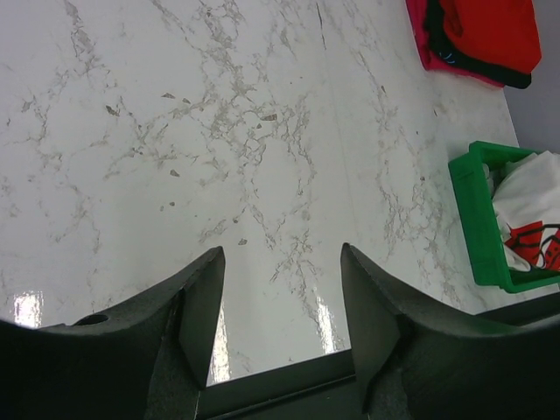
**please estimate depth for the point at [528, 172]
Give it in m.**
Roughly 0.572 metres.

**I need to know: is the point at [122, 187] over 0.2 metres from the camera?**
Yes.

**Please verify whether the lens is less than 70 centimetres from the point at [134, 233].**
Yes.

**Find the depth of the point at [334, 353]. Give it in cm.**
Roughly 40.8 centimetres.

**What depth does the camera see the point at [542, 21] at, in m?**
Roughly 0.772 metres.

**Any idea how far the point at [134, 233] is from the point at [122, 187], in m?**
Roughly 0.047 metres.

